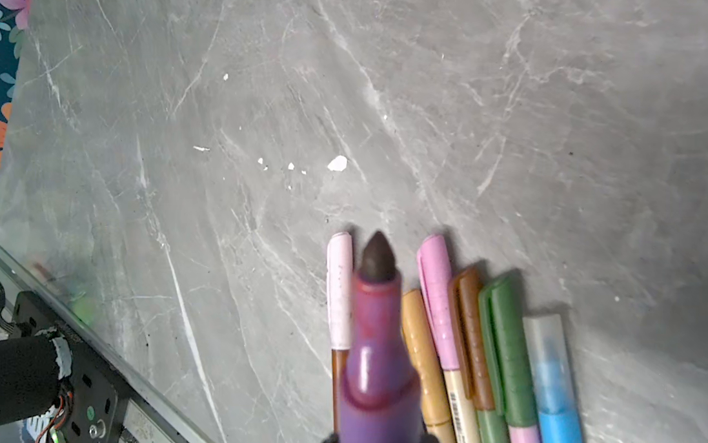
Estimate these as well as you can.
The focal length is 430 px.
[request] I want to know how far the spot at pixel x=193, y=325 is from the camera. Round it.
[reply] 32 cm
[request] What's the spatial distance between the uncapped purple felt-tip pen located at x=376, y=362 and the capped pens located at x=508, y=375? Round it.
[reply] 14 cm
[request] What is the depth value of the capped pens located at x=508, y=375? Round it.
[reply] 18 cm
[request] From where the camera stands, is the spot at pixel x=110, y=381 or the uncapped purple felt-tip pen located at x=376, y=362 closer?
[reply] The uncapped purple felt-tip pen located at x=376, y=362
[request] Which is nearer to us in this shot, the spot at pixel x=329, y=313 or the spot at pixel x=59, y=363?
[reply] The spot at pixel x=329, y=313
